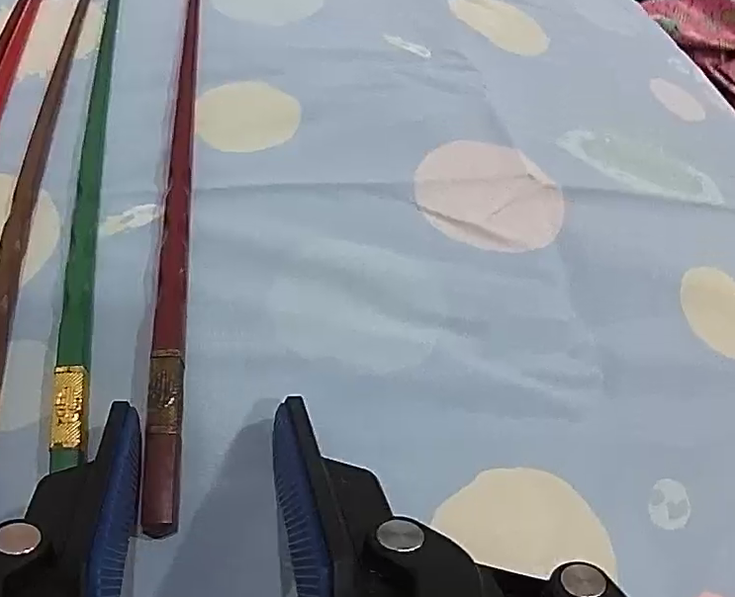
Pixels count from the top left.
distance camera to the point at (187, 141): 172mm
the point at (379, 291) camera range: 154mm
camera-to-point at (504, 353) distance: 150mm
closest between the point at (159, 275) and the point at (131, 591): The point at (131, 591)
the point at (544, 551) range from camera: 123mm
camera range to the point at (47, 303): 135mm
